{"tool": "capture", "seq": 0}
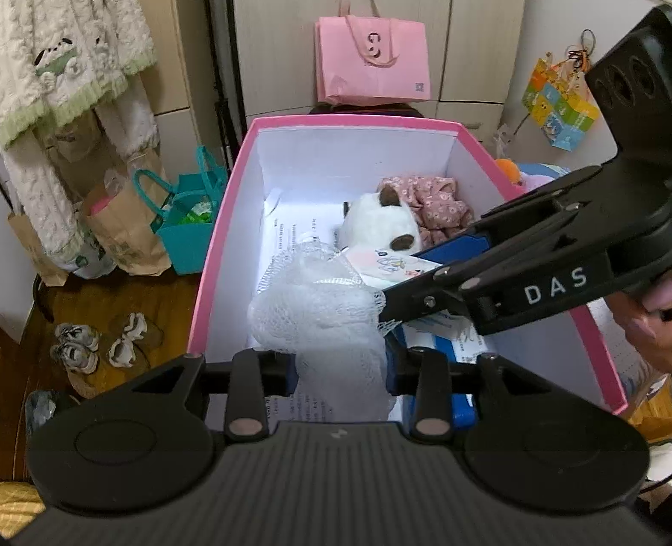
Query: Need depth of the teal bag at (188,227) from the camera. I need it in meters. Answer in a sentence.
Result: The camera is 0.759 m from the teal bag at (188,227).
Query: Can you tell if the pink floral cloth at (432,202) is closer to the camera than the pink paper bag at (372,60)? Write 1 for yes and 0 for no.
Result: 1
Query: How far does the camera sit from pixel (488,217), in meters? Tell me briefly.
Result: About 0.170 m from the camera.
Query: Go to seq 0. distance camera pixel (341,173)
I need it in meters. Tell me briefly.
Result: 0.313 m or so.
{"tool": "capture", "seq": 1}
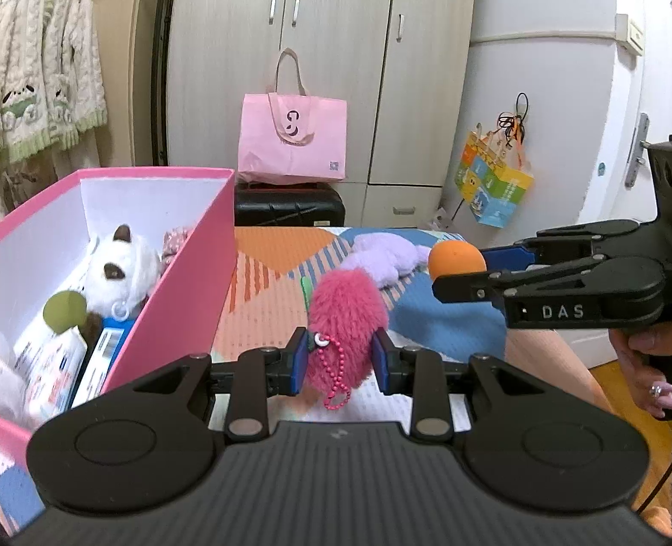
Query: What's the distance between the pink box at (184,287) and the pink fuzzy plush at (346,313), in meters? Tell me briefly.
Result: About 0.094 m apart.
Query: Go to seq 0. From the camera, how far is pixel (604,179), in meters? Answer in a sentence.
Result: The depth is 0.111 m.
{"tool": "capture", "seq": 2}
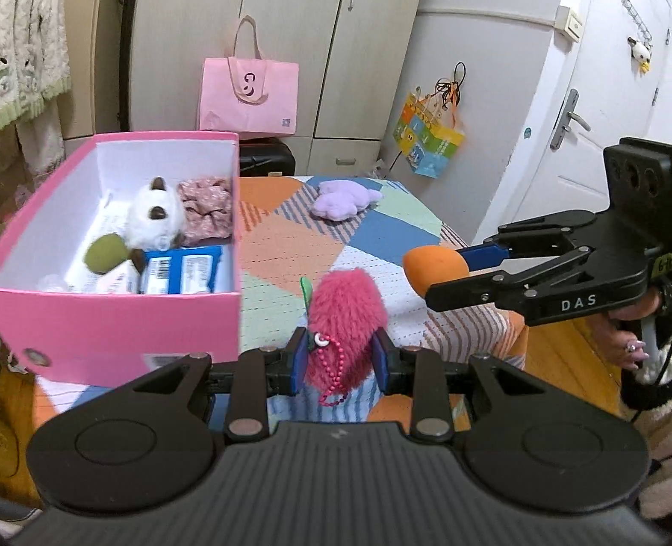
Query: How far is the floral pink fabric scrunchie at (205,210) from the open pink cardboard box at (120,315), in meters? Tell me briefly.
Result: Roughly 0.216 m in a straight line.
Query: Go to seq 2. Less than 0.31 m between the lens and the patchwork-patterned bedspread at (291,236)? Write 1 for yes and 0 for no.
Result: 0
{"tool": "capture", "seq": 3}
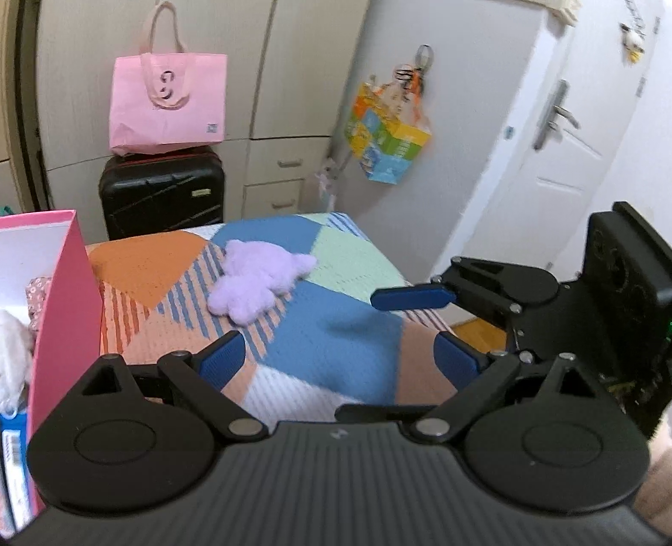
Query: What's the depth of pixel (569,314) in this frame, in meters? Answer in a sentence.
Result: Its depth is about 0.153 m.
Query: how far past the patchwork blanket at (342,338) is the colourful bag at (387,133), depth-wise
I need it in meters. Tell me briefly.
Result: 0.472 m more distance.
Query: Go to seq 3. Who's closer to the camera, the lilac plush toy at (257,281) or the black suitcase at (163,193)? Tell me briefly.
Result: The lilac plush toy, it seems.
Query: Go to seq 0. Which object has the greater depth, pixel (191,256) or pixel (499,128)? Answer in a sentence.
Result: Pixel (499,128) is the more distant one.
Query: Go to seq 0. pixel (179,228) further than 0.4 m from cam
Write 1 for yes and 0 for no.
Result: 1
